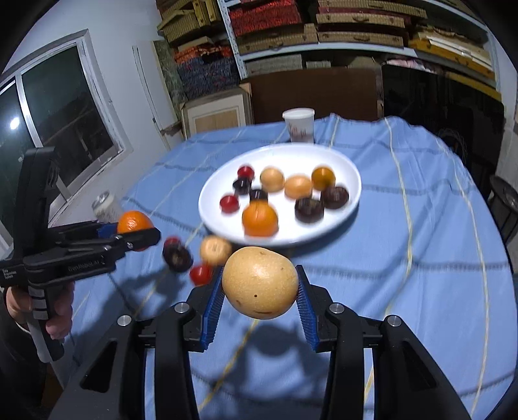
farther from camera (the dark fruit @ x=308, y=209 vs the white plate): the white plate
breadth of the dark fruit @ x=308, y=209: 40 mm
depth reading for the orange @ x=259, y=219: 239 mm
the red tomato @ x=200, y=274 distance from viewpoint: 220 mm
